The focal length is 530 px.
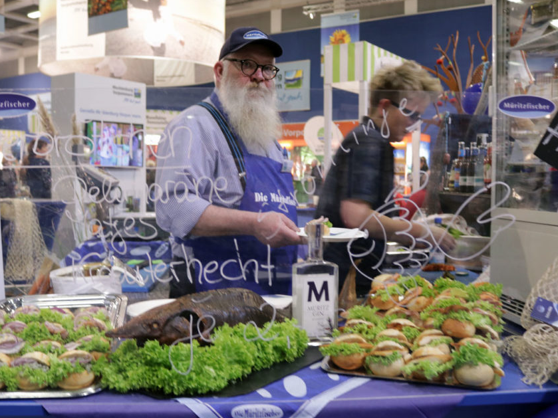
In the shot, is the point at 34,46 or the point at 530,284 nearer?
the point at 530,284

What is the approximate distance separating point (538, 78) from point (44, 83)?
1417cm

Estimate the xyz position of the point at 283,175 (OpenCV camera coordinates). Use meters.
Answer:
(0.01, -0.09, 1.44)

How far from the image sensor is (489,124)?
1468 mm

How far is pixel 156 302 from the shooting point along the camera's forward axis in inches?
56.9

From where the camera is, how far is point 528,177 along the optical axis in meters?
1.67

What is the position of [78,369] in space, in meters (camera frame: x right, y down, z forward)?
(-0.43, 0.34, 1.12)

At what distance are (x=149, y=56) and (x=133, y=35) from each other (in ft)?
0.75

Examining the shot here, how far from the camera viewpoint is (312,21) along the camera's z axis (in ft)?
36.0

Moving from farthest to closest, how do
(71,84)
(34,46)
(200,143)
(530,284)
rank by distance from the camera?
(34,46) > (71,84) > (530,284) > (200,143)

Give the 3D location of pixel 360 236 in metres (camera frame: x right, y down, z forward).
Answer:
(0.22, 0.08, 1.45)

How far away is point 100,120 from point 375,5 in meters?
9.99

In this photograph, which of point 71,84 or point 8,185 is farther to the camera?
point 71,84

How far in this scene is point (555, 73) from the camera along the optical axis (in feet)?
6.12

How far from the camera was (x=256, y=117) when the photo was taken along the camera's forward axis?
142 cm

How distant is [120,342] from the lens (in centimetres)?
128

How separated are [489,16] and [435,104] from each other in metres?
8.79

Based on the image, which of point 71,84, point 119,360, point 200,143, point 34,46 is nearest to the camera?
point 119,360

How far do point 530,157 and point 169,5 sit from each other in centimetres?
392

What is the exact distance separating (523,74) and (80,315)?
1.77 metres

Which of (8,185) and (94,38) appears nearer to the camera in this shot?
(8,185)

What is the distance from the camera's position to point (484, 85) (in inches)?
105

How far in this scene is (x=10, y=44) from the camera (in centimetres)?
1415
